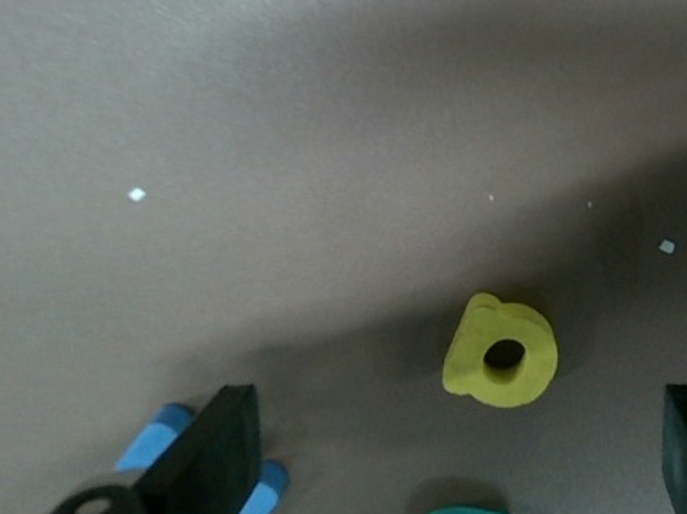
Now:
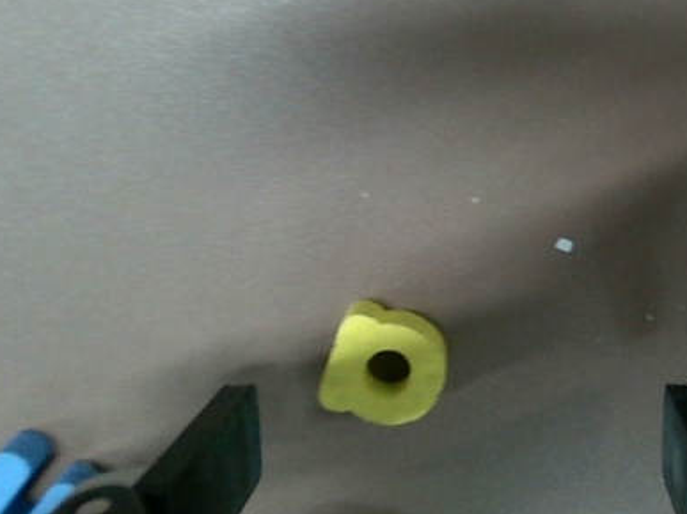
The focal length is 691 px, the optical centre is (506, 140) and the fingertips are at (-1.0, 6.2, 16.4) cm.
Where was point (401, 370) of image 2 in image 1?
[516, 357]
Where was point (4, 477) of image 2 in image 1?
[156, 444]
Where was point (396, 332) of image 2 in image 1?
[514, 323]
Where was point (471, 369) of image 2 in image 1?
[577, 358]
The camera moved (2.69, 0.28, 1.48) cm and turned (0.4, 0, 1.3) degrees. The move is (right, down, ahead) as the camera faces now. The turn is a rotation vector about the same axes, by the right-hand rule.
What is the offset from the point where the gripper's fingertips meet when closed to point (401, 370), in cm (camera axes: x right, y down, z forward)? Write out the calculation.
Match in image 1: (516, 357)
Lens distortion: small
With the camera's turn undone = (516, 357) rotated by (-0.4, 0, -1.3) degrees = (521, 362)
Disparity in x = 521 - 401 = 120 px
Pixels from centre = 521 - 506 = 15 px
Depth = (focal length * move right - pixels from centre * move ahead) / disparity = (691 * 2.69 - 15 * 1.48) / 120 = (1858.79 - 22.2) / 120 = 1836.59 / 120 = 15.3 cm
Right of the camera = (x - centre x) * depth / focal length = (401 - 506) * 15.3 / 691 = -2.3 cm
Down from the camera = (y - centre y) * depth / focal length = (370 - 140) * 15.3 / 691 = 5.1 cm
From the fingertips = (right, down, depth) - fingertips = (-2.3, 5.1, 15.3) - (-1.0, 6.2, 16.4) = (-1.3, -1.1, -1.1) cm
Between the fingers? maybe
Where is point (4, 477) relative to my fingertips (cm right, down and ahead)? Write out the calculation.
Match in image 1: (156, 444)
Lens distortion: small
With the camera's turn undone = (156, 444) rotated by (-0.4, 0, -1.3) degrees = (162, 458)
Disparity in x = 162 - 4 = 158 px
Pixels from centre = 162 - 506 = -344 px
Depth = (focal length * move right - pixels from centre * move ahead) / disparity = (691 * 2.69 - (-344) * 1.48) / 158 = (1858.79 - (-509.12)) / 158 = 2367.91 / 158 = 15.0 cm
Right of the camera = (x - centre x) * depth / focal length = (4 - 506) * 15.0 / 691 = -10.9 cm
Down from the camera = (y - centre y) * depth / focal length = (477 - 140) * 15.0 / 691 = 7.3 cm
From the fingertips = (right, down, depth) - fingertips = (-10.9, 7.3, 15.0) - (-1.0, 6.2, 16.4) = (-9.9, 1.1, -1.4) cm
Between the fingers? no
